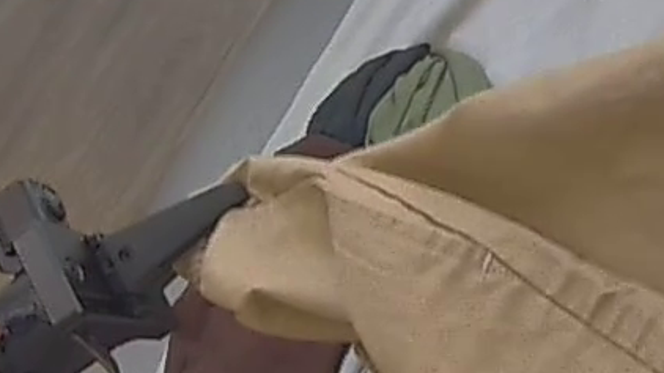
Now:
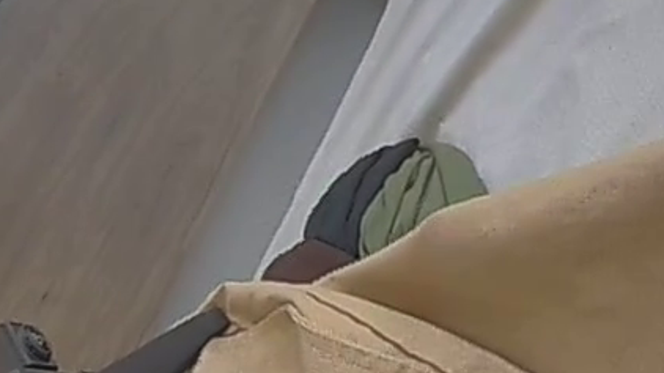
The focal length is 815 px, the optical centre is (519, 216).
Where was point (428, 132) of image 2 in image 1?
[440, 39]
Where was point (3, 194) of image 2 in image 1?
[4, 77]
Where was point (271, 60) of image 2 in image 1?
out of view
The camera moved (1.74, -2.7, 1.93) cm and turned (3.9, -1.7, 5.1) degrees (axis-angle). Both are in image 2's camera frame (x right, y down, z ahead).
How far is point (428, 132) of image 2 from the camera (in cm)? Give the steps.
Match in image 1: (440, 39)
Lens distortion: small
With the camera's turn undone = (440, 39) rotated by (-3.9, 1.7, -5.1) degrees = (452, 103)
Parallax in y = 103 - 132 = -29 px
Pixels from centre = 103 - 216 = -113 px
Depth = (focal length × move down - pixels from centre × move ahead) / parallax = (815 × (-2.7) - (-113) × 1.93) / (-29) = (-2200.5 - (-218.09)) / (-29) = -1982.41 / (-29) = 68.4 cm
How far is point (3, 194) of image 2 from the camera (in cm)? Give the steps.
Match in image 1: (4, 77)
Lens distortion: too large to triangulate
Depth by eye ≈ 90.7 cm
